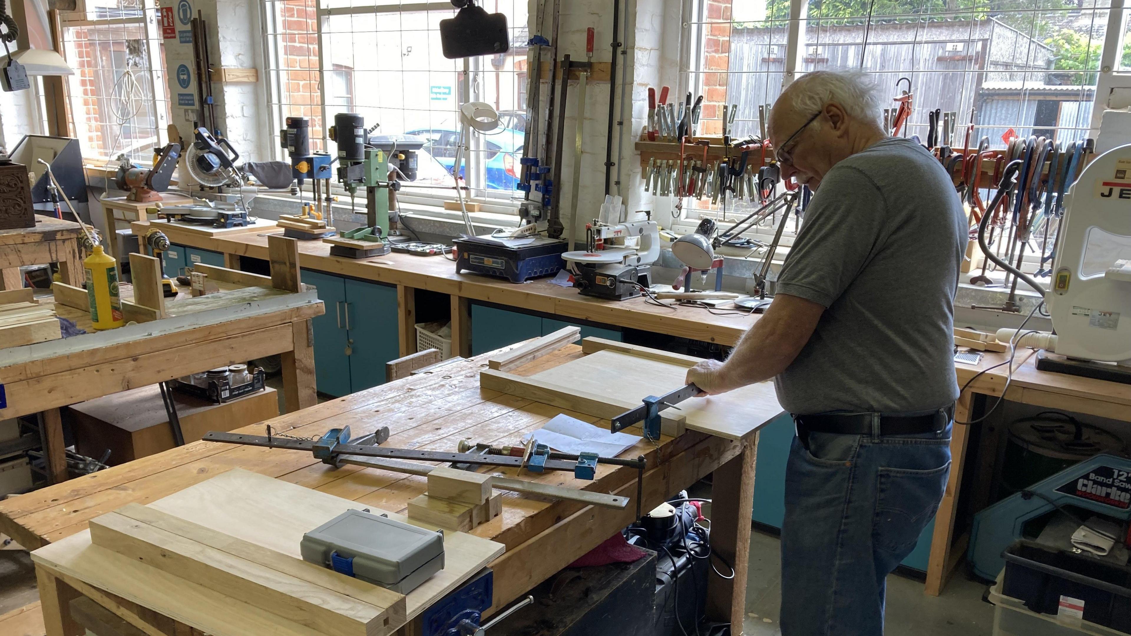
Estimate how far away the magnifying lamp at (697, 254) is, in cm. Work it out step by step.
Edge pixels: (704, 218), (718, 290)
True size: about 24.4 cm
Apparent size = sqrt((718 - 704)^2 + (290 - 218)^2) = 73 px
Focal length: about 790 px
Depth = focal length * true size / apparent size = 790 * 24.4 / 73 = 264.1 cm
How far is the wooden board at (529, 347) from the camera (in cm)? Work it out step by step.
Edge pixels: (490, 368), (580, 329)
True size: about 26.1 cm
Apparent size = sqrt((580 - 490)^2 + (368 - 329)^2) = 98 px
Depth = focal length * true size / apparent size = 790 * 26.1 / 98 = 210.4 cm
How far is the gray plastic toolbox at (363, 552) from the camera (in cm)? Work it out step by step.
Edge pixels: (305, 532), (441, 569)
True size: about 18.7 cm
Apparent size = sqrt((441 - 305)^2 + (569 - 532)^2) = 141 px
Depth = focal length * true size / apparent size = 790 * 18.7 / 141 = 104.8 cm
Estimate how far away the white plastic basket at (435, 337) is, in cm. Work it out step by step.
Edge pixels: (443, 321), (443, 359)
True size: about 17.2 cm
Apparent size = 359 - 321 = 38 px
Depth = focal length * true size / apparent size = 790 * 17.2 / 38 = 357.6 cm
